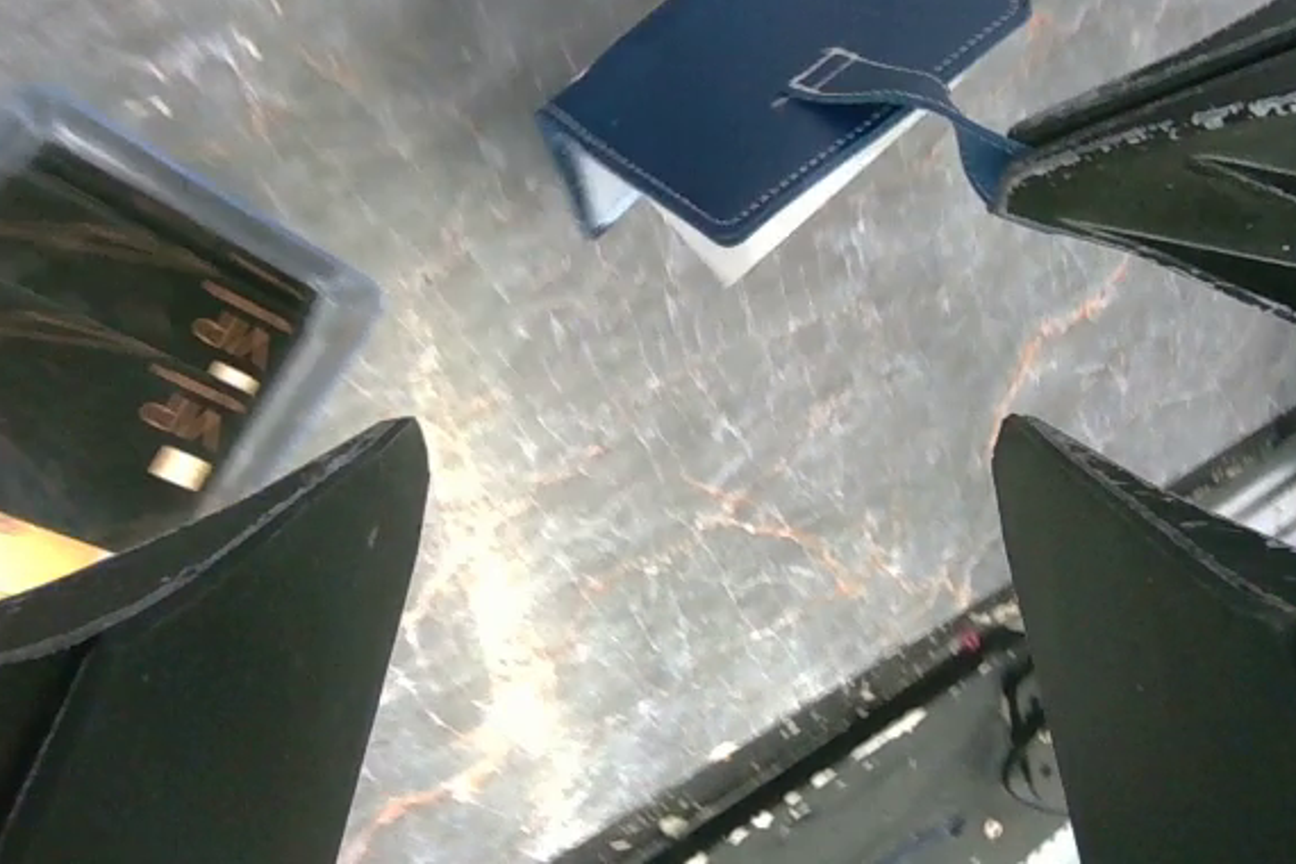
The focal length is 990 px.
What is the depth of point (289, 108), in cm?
30.4
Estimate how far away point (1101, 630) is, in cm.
10.9
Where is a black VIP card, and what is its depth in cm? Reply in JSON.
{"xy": [21, 408], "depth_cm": 25.5}
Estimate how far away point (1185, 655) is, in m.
0.09
